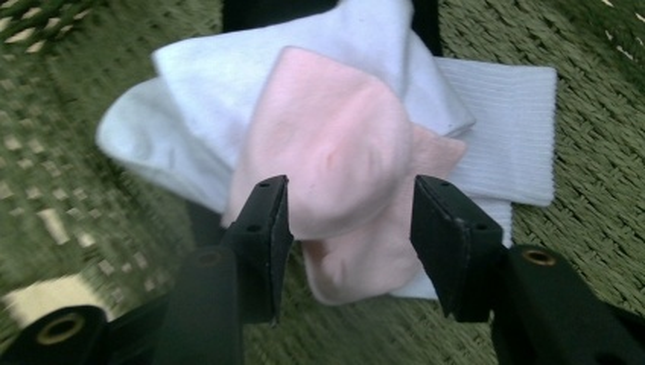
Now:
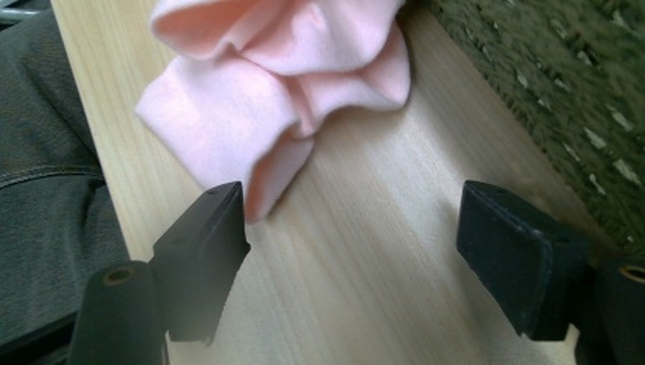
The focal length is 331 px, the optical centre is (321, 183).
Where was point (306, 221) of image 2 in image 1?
out of view
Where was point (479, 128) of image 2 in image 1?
out of view
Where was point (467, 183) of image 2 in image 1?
on the gripper
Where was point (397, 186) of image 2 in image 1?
out of view
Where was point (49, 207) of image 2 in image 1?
out of view
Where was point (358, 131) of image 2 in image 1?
out of view
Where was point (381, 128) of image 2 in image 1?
out of view
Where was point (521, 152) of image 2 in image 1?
out of view
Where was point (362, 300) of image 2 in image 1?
out of view
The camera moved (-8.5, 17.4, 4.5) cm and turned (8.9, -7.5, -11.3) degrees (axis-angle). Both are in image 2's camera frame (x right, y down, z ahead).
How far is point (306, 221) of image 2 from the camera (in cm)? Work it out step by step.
In image 1: out of view, so can't triangulate
Depth ≈ 12.8 cm
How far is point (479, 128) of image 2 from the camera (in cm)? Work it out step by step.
In image 1: out of view, so can't triangulate
Depth ≈ 12.0 cm
